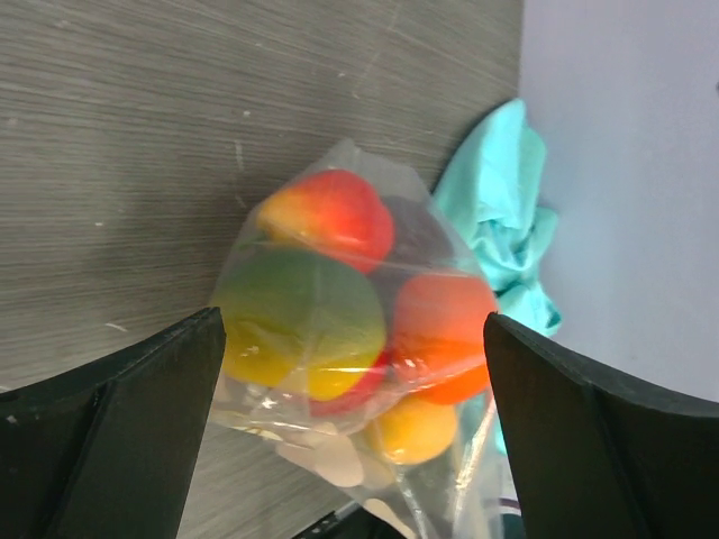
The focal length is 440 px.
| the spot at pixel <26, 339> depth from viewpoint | 19 cm |
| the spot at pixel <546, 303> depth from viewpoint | 48 cm |
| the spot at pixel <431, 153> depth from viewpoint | 40 cm |
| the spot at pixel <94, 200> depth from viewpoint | 20 cm |
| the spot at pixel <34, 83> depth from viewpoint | 18 cm |
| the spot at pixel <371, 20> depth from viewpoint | 32 cm |
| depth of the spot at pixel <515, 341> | 12 cm |
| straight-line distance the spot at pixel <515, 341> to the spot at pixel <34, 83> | 21 cm |
